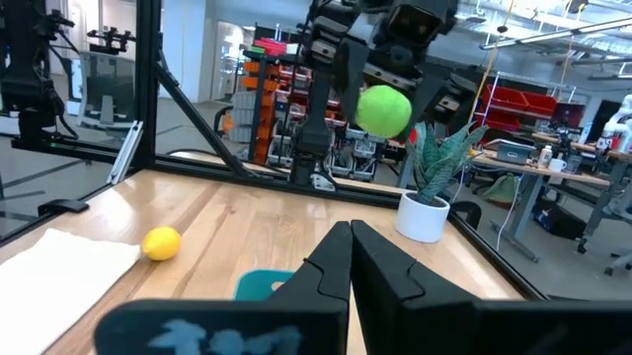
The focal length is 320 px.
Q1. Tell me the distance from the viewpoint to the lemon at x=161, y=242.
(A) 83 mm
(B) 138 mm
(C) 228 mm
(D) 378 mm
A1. D

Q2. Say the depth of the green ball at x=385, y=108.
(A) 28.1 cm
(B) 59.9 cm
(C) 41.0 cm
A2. A

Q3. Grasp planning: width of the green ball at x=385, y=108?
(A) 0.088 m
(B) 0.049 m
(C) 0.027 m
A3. B

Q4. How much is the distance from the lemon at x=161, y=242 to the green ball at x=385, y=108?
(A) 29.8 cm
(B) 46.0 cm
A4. A

